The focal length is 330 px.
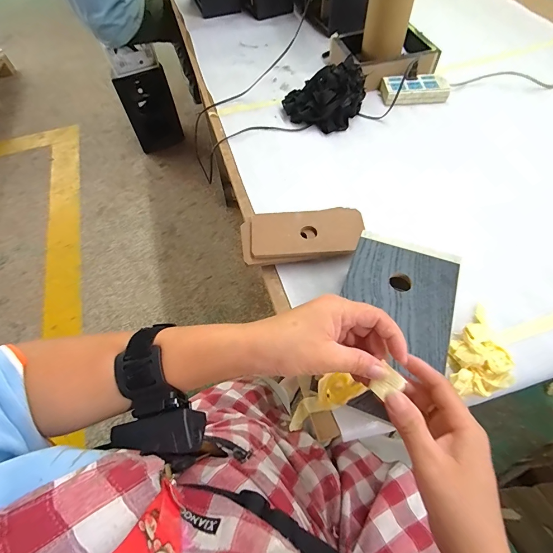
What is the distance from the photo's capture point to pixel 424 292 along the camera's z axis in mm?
403

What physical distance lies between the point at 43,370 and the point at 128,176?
170.1 centimetres

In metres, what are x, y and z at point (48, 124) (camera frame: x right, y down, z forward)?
(-1.502, -0.999, 2.146)

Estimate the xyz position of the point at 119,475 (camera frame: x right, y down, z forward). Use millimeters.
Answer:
(-100, 126, 207)

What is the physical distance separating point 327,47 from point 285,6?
0.312 metres

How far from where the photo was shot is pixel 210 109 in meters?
0.820

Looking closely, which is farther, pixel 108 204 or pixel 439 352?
pixel 108 204

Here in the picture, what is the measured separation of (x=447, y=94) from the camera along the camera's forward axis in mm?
792

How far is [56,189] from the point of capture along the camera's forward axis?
1.761 metres

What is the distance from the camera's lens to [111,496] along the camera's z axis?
0.191 m

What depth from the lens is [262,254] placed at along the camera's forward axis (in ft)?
1.766

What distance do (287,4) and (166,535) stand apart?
1.396 meters

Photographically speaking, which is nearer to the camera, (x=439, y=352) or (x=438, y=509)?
(x=438, y=509)

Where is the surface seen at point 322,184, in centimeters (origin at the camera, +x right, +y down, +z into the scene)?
(10.1, -20.2, 71.5)

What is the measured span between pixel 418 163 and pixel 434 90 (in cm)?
21.2

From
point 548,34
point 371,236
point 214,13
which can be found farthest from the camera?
point 214,13

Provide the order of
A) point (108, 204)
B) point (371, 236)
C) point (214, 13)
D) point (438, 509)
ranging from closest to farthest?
point (438, 509), point (371, 236), point (214, 13), point (108, 204)

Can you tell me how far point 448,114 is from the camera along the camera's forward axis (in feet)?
2.571

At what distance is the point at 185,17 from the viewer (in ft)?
3.639

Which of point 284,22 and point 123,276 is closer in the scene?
point 284,22

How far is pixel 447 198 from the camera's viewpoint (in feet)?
2.235

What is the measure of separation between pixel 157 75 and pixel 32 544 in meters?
2.044

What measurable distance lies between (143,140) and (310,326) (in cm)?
202.3
